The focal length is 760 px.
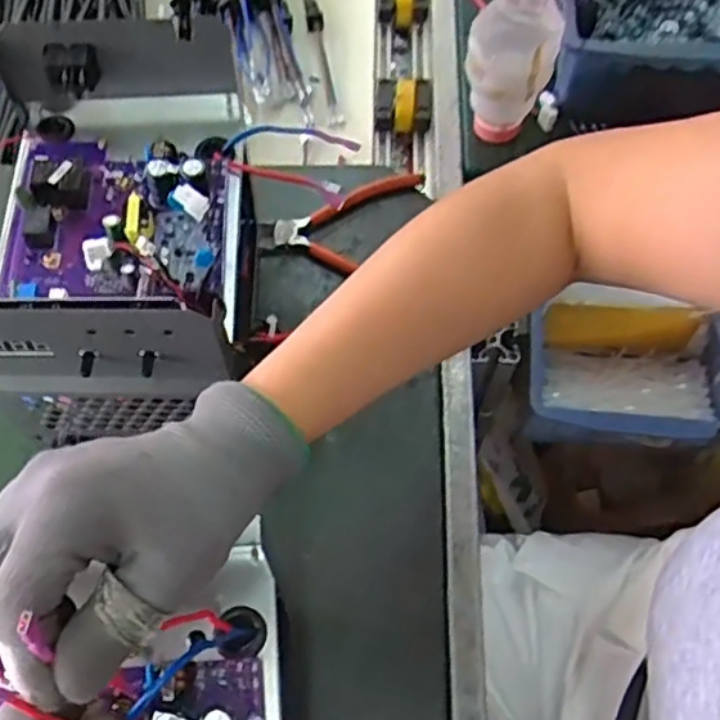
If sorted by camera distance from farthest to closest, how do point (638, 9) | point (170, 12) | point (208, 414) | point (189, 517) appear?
point (170, 12)
point (638, 9)
point (208, 414)
point (189, 517)

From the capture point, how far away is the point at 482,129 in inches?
26.55

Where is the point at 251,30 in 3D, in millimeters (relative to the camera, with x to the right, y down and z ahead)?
(-121, -357, 845)

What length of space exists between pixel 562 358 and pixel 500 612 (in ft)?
0.766

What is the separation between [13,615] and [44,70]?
352mm

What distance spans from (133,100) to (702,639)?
1.459ft

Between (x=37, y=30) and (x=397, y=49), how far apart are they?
469 millimetres

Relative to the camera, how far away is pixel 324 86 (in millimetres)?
823

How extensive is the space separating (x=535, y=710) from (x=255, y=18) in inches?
29.43

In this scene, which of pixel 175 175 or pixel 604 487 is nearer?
pixel 175 175

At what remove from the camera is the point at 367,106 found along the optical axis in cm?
78.9

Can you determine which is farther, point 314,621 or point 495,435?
point 495,435

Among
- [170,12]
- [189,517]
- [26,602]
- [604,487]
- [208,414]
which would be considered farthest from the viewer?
[604,487]

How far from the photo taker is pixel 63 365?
0.410 metres

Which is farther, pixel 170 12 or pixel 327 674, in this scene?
pixel 170 12

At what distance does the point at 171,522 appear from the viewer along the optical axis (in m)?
0.267

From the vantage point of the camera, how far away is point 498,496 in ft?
3.321

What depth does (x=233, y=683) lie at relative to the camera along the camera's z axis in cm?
33.7

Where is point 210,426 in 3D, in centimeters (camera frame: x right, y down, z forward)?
(-6.1, 2.7, 30.0)

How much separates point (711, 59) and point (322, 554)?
1.602 feet

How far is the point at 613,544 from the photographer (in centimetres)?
65.2

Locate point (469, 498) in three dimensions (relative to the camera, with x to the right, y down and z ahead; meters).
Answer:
(0.076, 0.098, 0.539)

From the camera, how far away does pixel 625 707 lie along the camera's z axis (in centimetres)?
50.9
